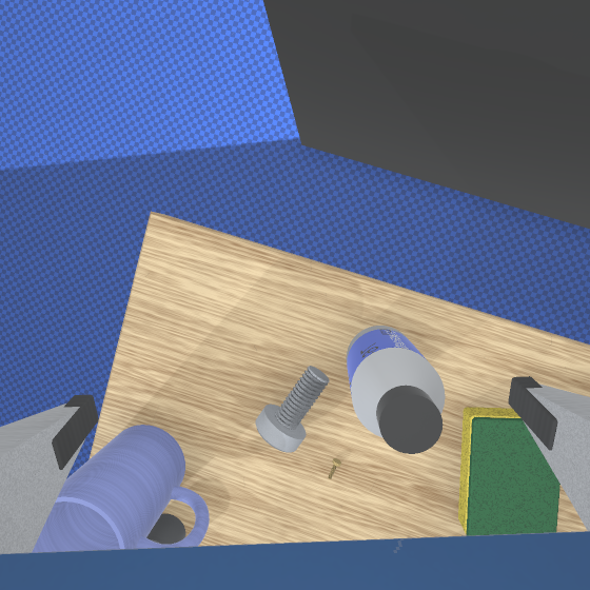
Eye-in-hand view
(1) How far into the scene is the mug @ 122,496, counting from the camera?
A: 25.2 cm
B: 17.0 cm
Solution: A
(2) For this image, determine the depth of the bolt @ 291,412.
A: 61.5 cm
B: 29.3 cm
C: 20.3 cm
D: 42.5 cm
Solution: B
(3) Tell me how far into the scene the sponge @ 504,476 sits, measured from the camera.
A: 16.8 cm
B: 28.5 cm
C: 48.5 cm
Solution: B
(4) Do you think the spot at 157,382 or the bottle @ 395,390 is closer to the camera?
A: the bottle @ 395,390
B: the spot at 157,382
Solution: A
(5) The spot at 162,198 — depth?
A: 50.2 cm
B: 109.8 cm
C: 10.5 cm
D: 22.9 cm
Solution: B
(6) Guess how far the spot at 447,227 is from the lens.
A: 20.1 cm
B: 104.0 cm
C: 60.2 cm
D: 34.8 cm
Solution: B
